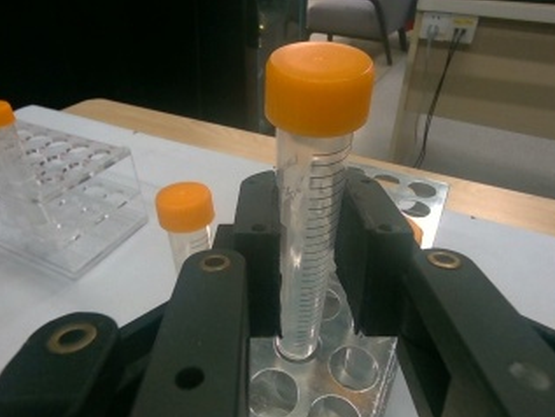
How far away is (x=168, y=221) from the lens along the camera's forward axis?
14.0cm

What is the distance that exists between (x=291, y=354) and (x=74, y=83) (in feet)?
3.86

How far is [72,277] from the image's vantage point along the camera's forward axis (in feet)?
0.93

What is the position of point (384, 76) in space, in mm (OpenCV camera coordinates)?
(825, -1021, 2925)

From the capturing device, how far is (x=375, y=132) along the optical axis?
2093mm

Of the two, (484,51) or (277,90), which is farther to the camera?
(484,51)

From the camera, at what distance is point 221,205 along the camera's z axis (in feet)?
1.17

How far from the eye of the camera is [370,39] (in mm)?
3236

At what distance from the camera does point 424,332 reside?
7.0 cm

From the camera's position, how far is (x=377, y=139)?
201.1 cm

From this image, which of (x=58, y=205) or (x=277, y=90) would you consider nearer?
(x=277, y=90)

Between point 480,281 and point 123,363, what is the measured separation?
0.06 m

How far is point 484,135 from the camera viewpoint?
6.588 ft

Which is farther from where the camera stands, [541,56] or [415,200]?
[541,56]

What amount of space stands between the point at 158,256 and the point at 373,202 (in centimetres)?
24.9

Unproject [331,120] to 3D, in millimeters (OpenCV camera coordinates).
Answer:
(10, -16, 69)

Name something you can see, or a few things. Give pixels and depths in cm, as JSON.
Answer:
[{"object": "held tube", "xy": [312, 200], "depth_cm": 8.3}]

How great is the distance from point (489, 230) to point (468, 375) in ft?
1.06
